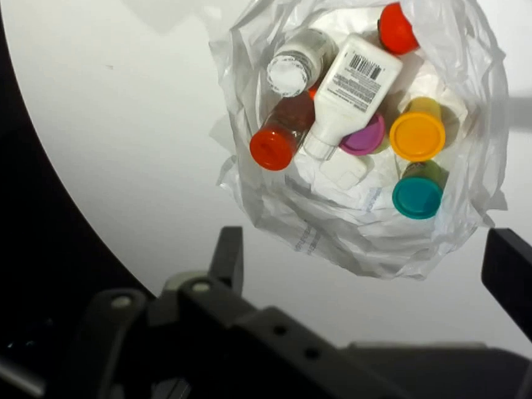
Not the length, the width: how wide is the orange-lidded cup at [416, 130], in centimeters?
Just about 4.9 cm.
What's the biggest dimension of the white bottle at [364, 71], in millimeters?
Somewhere around 122 mm.
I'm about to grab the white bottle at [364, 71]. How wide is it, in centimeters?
I'd estimate 5.6 cm.
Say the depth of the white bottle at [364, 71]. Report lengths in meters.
It's roughly 0.405 m from the lens.
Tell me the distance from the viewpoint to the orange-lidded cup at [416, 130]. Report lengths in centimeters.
About 42.9 cm.
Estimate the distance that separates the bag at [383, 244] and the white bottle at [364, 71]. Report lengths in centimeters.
Around 23.0 cm.
